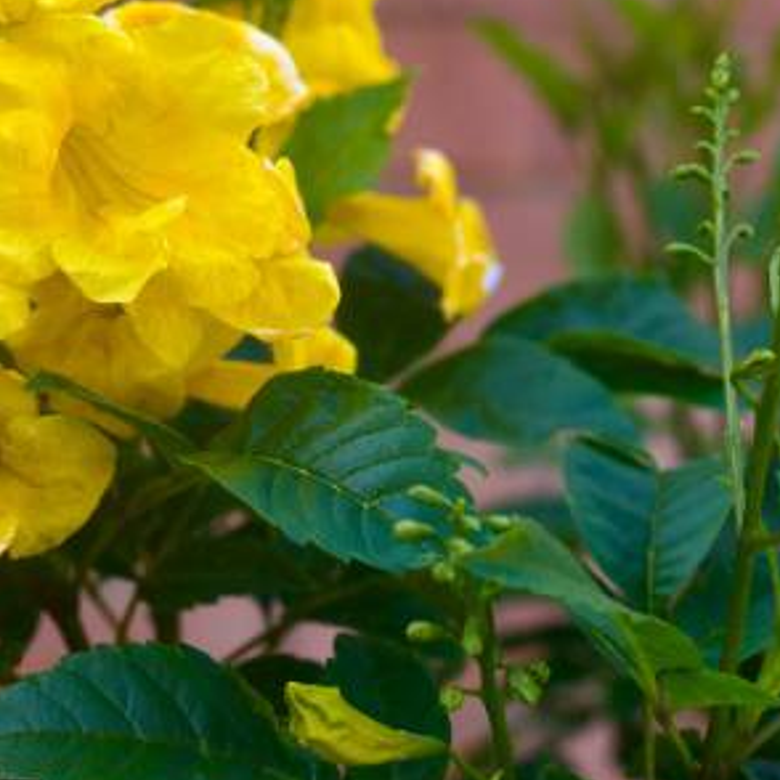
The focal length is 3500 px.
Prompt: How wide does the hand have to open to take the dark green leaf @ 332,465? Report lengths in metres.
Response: 0.025 metres

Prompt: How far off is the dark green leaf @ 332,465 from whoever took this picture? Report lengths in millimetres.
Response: 518 millimetres

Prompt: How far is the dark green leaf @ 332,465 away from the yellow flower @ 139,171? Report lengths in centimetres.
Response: 5.2 centimetres

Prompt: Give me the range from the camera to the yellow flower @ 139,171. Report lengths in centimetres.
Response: 52.1 centimetres

